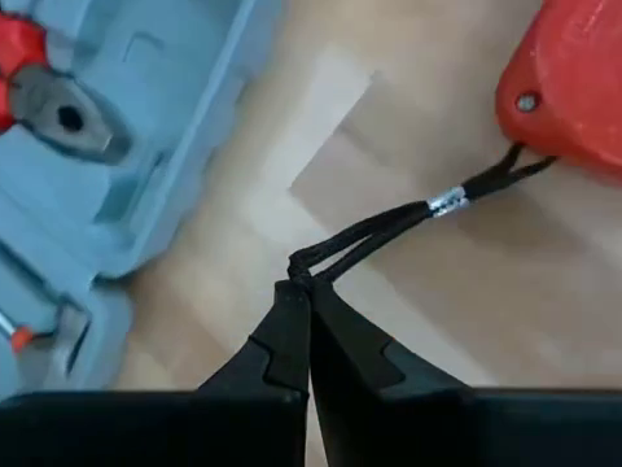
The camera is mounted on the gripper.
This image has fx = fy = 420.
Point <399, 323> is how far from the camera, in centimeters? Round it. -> about 13 centimetres
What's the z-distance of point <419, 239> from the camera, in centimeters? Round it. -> about 13 centimetres
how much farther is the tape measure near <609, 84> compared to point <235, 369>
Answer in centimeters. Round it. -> about 3 centimetres
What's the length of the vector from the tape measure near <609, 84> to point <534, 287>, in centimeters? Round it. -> about 5 centimetres
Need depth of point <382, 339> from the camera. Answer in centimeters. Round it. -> about 8 centimetres
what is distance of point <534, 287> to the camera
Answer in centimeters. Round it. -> about 12 centimetres
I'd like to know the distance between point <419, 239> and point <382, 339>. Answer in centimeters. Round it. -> about 6 centimetres
